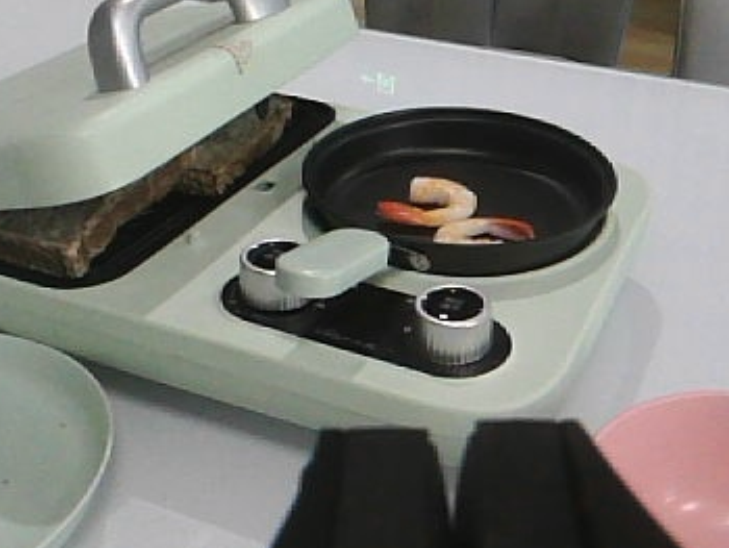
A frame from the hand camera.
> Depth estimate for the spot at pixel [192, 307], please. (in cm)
45.3
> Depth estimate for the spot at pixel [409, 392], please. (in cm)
40.3
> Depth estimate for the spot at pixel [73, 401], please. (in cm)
47.4
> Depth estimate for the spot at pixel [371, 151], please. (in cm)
57.8
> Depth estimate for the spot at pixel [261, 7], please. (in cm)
53.4
